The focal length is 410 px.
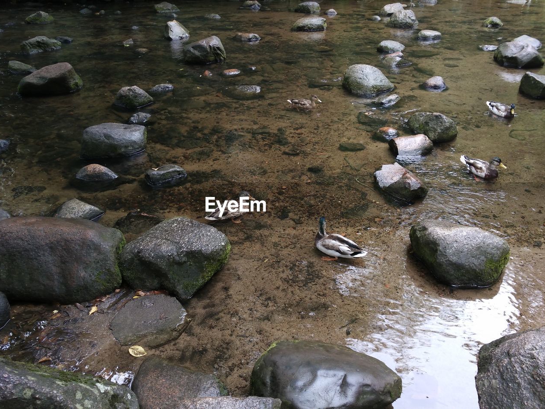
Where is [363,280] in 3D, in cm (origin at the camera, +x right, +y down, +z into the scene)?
(85, 71, 378)

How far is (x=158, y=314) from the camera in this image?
341 cm

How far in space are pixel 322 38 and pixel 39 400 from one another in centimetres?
1166

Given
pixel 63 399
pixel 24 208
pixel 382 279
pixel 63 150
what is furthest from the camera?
pixel 63 150

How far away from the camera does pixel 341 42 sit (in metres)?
11.4

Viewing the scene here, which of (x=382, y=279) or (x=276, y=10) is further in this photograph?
(x=276, y=10)

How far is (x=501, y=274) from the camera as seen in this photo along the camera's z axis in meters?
3.74

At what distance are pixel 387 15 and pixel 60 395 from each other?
15919 millimetres

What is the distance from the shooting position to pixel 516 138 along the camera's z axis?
621 cm

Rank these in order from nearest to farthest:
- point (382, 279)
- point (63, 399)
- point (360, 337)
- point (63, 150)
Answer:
1. point (63, 399)
2. point (360, 337)
3. point (382, 279)
4. point (63, 150)

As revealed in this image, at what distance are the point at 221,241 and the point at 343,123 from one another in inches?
151

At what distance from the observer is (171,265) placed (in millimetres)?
3576

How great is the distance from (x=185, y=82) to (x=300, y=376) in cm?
741

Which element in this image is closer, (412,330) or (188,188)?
(412,330)

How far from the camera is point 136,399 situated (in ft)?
8.38

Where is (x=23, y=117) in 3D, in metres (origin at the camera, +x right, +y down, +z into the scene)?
(-4.42, -1.54, 7.21)

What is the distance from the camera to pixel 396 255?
13.3 ft

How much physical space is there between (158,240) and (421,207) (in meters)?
2.99

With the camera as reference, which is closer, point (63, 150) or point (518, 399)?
point (518, 399)

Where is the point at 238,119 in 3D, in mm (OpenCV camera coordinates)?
(-578, -1466, 6978)

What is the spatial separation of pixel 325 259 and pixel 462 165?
2774 mm

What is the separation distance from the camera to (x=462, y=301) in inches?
139

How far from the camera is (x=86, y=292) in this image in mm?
3524
